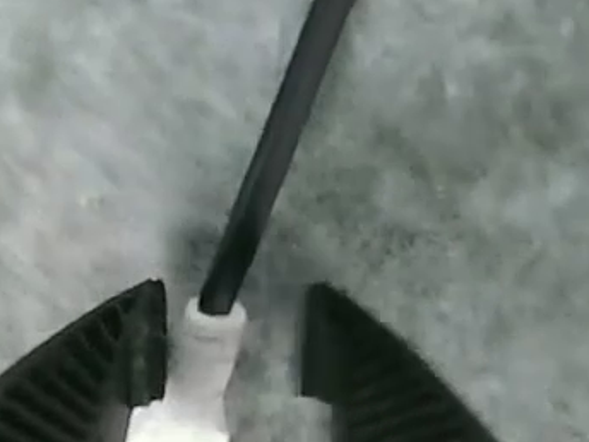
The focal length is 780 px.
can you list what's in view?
there's a long thin black rod or cable going into a white end piece, two black ribbed gripper fingers, and a mottled grey surface.
Would you say the point @ x=178, y=434 lies more than 29 cm from where the camera is? (yes/no)
No
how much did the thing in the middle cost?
i can't tell what it cost from a photo.
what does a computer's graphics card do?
it handles the work of drawing images and video for the screen.
For the log: distance between the point @ x=178, y=434 and the spot at x=567, y=38? Tell me briefly.
Estimated: 8.6 cm.
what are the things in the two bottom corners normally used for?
they're normally used for gripping and picking up objects.
Depth estimate for the spot at x=276, y=341, please. Tell me briefly.
It's 14.1 cm away.
